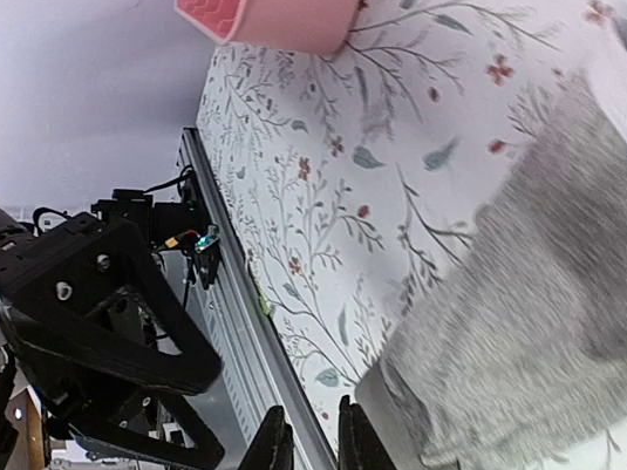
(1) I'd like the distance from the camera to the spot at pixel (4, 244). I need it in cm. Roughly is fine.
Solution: It's roughly 16 centimetres from the lens.
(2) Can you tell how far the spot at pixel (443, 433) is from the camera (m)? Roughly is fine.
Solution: The depth is 0.15 metres.
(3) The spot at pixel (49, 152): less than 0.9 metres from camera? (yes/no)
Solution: yes
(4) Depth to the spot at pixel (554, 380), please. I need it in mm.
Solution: It's 114 millimetres away.
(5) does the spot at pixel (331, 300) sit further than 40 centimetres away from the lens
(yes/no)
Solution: no
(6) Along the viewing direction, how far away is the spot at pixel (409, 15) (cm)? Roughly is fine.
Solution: Approximately 20 centimetres.
